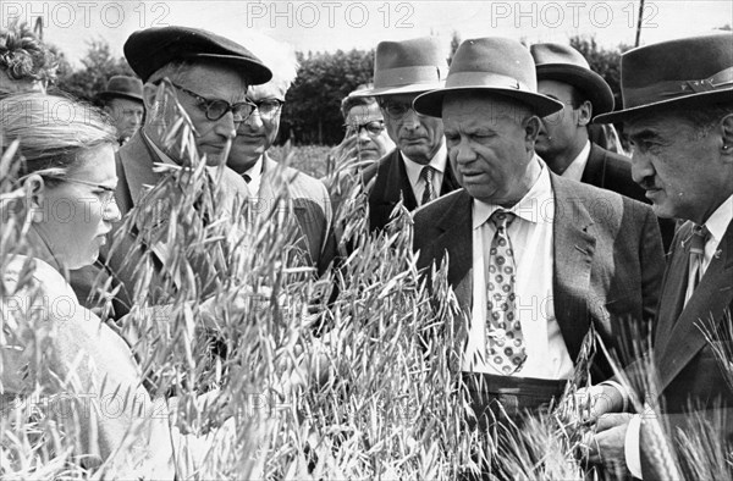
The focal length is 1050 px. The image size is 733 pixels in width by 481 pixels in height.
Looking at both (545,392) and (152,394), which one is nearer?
(152,394)

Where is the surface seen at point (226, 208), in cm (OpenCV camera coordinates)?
(-26, -6, 192)

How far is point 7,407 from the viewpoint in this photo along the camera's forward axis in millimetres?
1905

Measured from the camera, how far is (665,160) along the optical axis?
2.98m

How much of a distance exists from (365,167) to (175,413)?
11.8 feet

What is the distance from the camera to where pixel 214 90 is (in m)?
3.69

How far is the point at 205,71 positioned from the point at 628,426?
6.16 ft

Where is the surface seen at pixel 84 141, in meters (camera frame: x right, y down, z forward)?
(-0.64, -0.22, 2.37)

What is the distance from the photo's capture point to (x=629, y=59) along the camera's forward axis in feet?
10.5

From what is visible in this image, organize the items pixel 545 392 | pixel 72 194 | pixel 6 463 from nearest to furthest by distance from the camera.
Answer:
pixel 6 463 → pixel 72 194 → pixel 545 392

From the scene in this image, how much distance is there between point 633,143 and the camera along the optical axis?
10.2 feet

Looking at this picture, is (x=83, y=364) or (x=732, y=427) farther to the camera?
(x=732, y=427)

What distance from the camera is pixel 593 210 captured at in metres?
3.75

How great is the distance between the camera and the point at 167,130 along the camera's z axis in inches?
72.3

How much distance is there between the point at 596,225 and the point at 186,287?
87.7 inches

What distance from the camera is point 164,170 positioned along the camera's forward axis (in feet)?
5.96

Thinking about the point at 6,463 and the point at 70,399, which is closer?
the point at 6,463

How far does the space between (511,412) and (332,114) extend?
37054 mm

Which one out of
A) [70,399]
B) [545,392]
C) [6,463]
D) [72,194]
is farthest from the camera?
[545,392]

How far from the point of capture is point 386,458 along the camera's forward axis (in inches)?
86.9

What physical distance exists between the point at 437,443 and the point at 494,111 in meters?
1.70

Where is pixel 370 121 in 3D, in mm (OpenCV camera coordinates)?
(24, -663, 5844)

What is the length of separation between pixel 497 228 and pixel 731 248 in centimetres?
101
